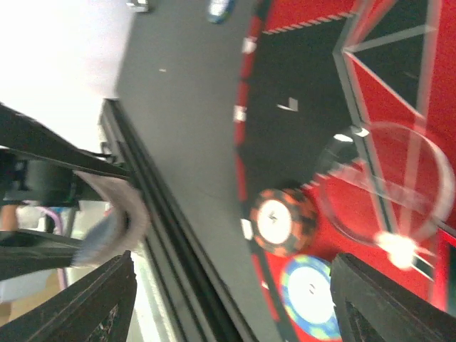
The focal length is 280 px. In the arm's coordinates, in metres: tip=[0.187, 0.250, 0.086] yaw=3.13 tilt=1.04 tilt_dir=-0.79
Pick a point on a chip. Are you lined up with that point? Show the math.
Chip: at (282, 214)
Where the gripper would land if lowered vertically: (353, 254)
Error right in the picture ≈ -0.037 m
Error up in the picture ≈ 0.022 m
Picture right, in the arm's axes = (cos(yaw), sin(yaw)) = (cos(3.13), sin(3.13)) = (-1.000, 0.012)
Picture up, in the arm's axes = (-sin(yaw), cos(yaw)) = (-0.012, -1.000)
Move = error right × picture right + error up × picture up = -0.037 × (-1.000, 0.012) + 0.022 × (-0.012, -1.000) = (0.037, -0.022) m
Target = tip + move = (0.187, 0.250) + (0.037, -0.022) = (0.224, 0.228) m
Length of the move = √(0.037² + (-0.022)²) = 0.043 m
Lined up (within 0.02 m)? 0.043 ≥ 0.02, so no
